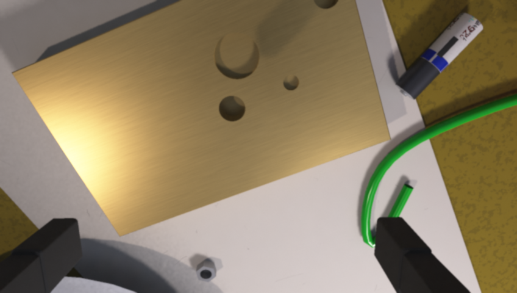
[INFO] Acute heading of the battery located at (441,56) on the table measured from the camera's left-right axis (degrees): 52
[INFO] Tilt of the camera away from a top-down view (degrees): 23
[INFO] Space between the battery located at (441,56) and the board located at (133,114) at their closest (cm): 1.4
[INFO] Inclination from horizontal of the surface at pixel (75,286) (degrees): 26
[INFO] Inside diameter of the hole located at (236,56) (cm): 2.4
